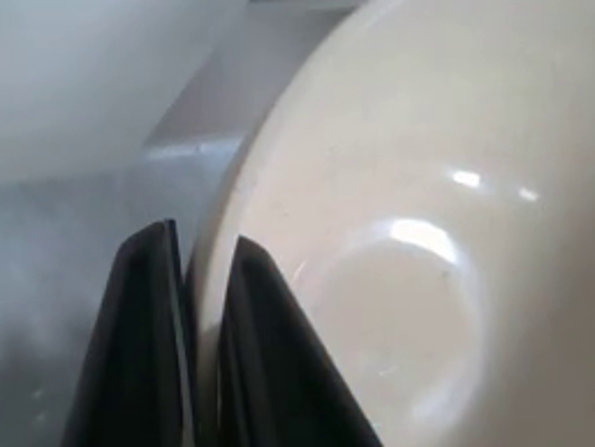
Input: How far does the point at (401, 422) lie from the point of view of this shot? In inches, please.
Output: 6.7 inches
Input: Less than 4 inches between the lens and the point at (438, 309)? Return a boolean.
Output: false
Input: In this picture, how far from the camera is the point at (415, 160)? In inches, please.
Output: 6.5 inches
Input: How far does the point at (79, 31) lie from the point of view of this shot? In inches, please.
Output: 15.8 inches
Input: What is the distance between the camera and the point at (579, 369)? In inches, please.
Output: 6.9 inches
Input: Estimate how far from the lens the point at (573, 140) is. In inches, please.
Output: 6.6 inches
Input: does the point at (441, 346) exceed 9 inches in distance from the camera
Return a boolean.
Output: false
